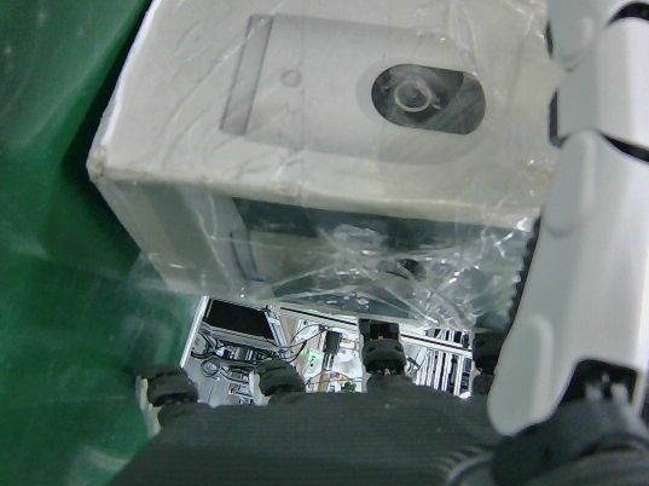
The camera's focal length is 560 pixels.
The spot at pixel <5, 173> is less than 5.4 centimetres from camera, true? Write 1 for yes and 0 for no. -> 0
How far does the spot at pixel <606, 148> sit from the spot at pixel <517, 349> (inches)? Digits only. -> 1.3
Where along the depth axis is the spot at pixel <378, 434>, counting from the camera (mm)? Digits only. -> 90
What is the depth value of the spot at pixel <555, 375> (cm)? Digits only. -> 7.8
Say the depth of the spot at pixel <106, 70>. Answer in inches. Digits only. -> 6.6
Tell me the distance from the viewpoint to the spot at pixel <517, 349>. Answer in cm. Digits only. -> 8.3
